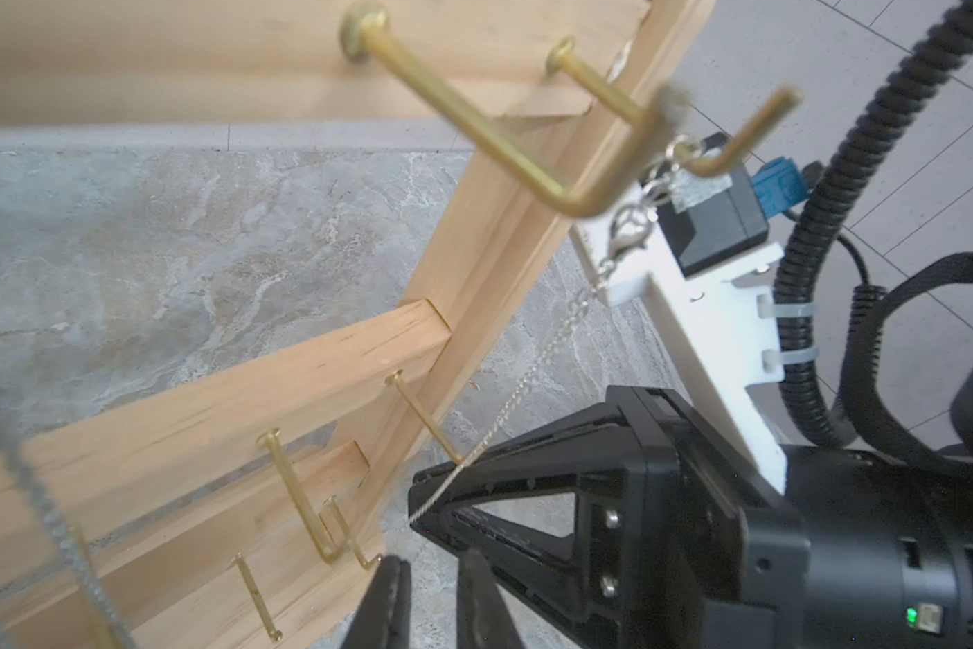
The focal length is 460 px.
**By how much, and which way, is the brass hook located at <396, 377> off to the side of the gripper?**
12 mm to the left.

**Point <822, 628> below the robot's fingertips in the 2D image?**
Yes.

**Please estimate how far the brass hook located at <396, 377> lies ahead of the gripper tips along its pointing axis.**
Around 52 mm.

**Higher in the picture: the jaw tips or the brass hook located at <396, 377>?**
The brass hook located at <396, 377>.

